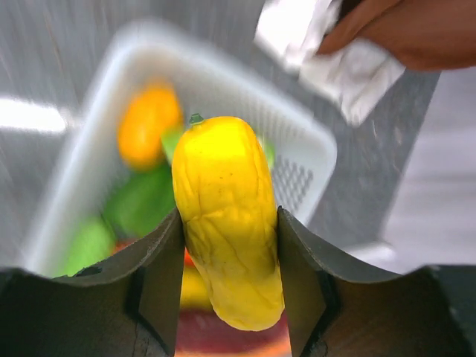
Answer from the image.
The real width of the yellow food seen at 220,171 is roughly 4 centimeters.
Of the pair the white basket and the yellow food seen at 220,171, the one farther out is the white basket.
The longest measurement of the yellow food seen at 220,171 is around 11 centimeters.
